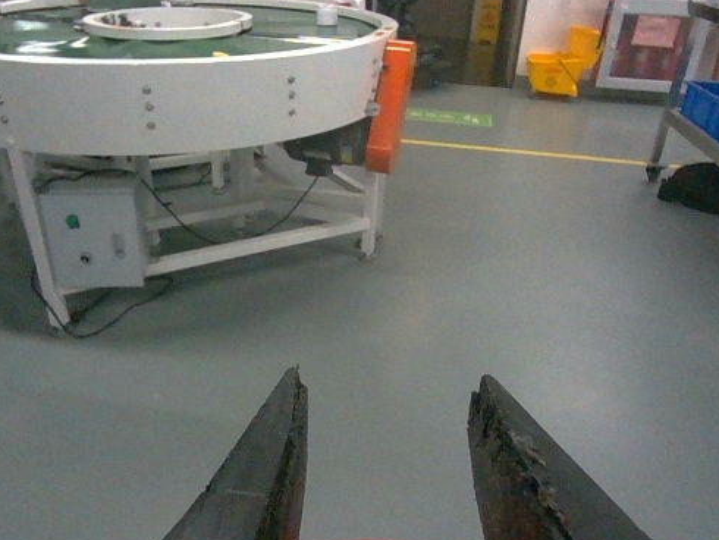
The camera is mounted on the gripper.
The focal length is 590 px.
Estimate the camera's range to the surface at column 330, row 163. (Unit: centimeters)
201.8
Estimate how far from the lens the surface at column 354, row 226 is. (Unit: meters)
2.233
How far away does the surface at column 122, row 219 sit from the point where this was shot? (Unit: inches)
64.8
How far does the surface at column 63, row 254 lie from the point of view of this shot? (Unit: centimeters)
165.6
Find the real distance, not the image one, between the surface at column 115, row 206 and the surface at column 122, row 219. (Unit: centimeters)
4.4
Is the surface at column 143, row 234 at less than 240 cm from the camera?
yep
